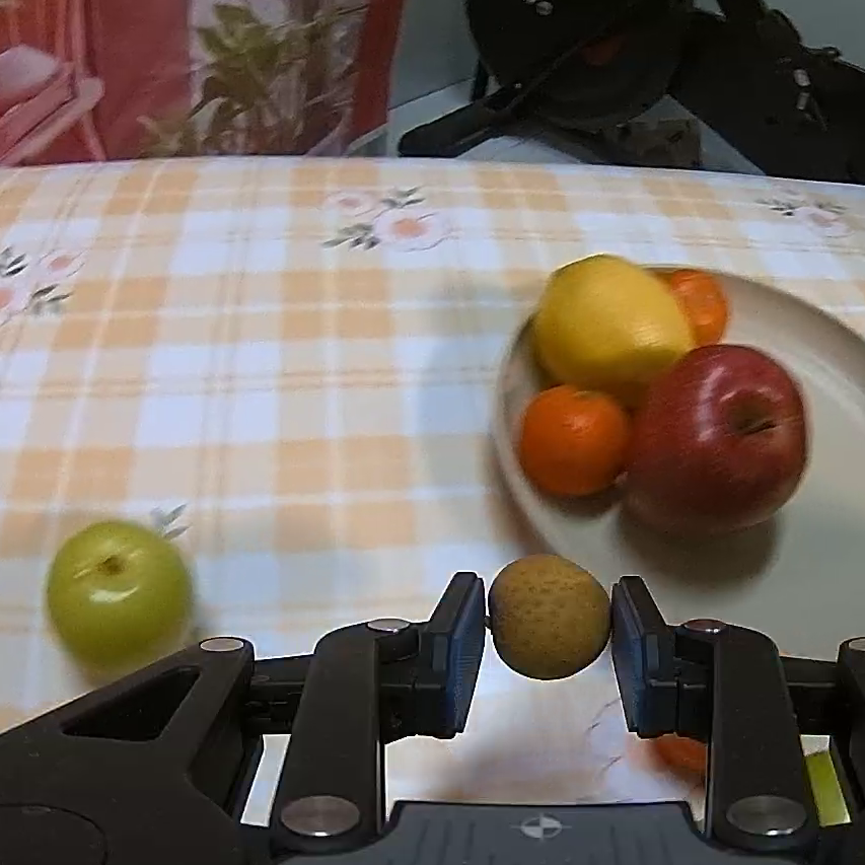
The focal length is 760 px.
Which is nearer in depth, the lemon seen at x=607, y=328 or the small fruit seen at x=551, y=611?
small fruit
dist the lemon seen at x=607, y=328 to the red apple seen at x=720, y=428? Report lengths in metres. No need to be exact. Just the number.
0.06
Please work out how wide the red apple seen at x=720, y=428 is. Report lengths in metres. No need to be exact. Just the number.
0.06
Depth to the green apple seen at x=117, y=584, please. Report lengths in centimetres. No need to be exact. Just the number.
18
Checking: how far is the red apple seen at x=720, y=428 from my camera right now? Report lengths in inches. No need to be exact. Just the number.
9
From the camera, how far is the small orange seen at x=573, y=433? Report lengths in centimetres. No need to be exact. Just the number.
25
